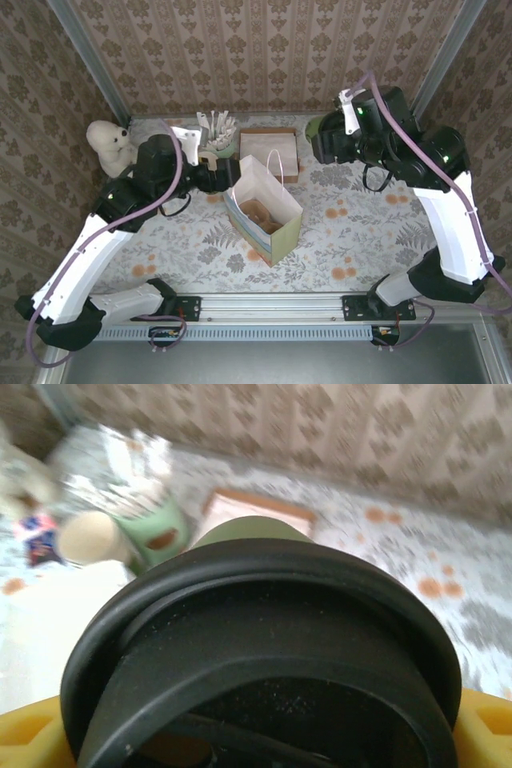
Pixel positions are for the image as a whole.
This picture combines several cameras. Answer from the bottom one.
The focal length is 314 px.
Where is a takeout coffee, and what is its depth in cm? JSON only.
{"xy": [264, 648], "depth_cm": 5.1}
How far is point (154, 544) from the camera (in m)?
0.53
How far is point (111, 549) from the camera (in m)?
0.45
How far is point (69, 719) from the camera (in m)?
0.07
